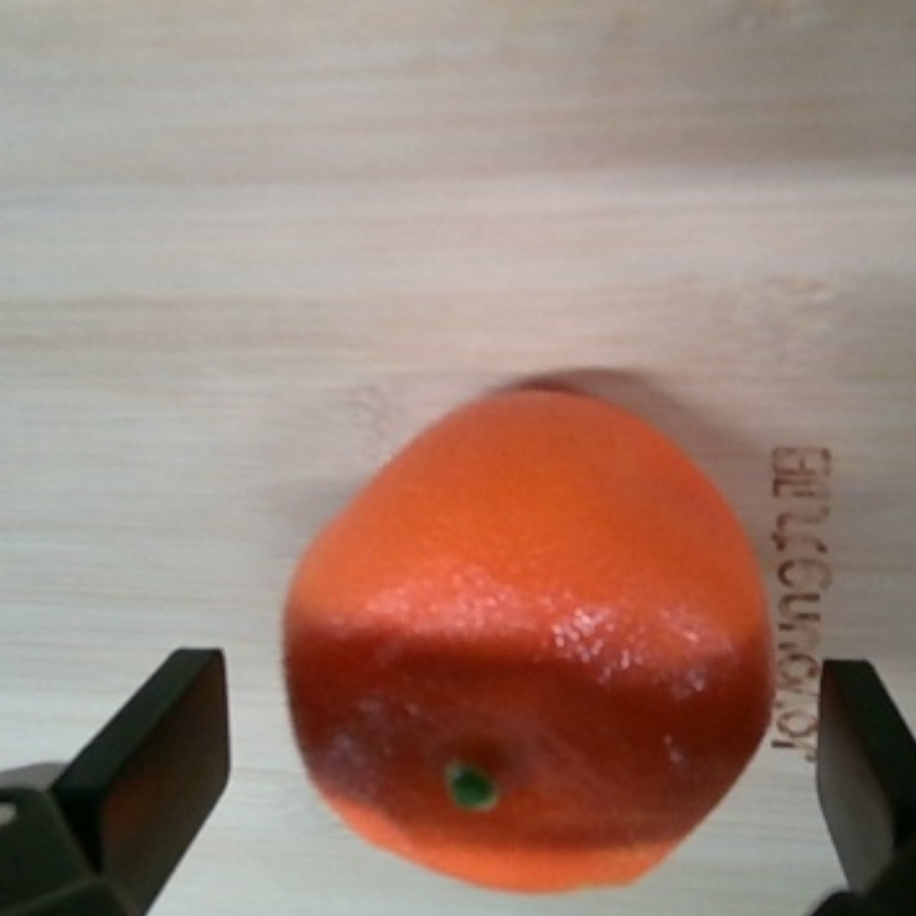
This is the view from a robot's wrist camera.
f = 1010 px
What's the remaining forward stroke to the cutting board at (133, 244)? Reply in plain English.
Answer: Along the tool axis, the cutting board at (133, 244) sits beyond the tool tip by 0.018 m.
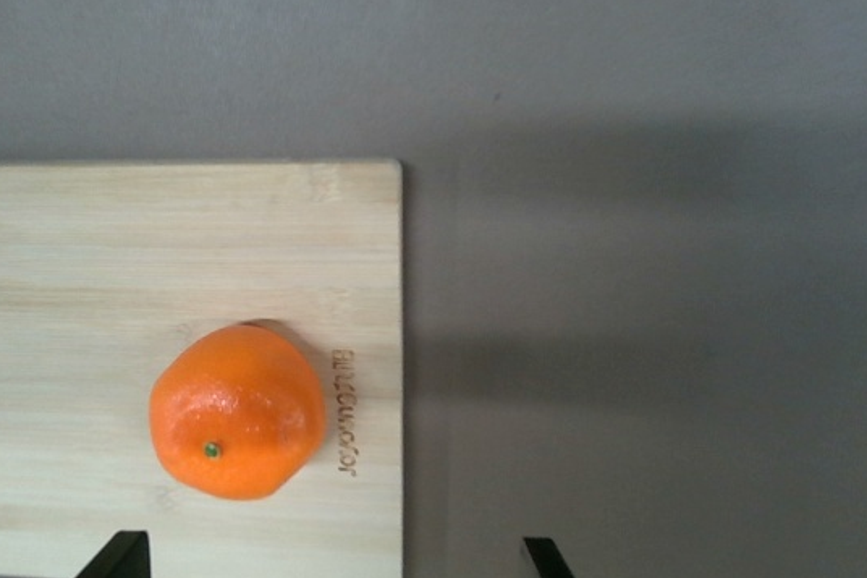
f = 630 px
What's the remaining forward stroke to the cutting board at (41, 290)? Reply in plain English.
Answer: Along the tool axis, the cutting board at (41, 290) sits beyond the tool tip by 0.140 m.
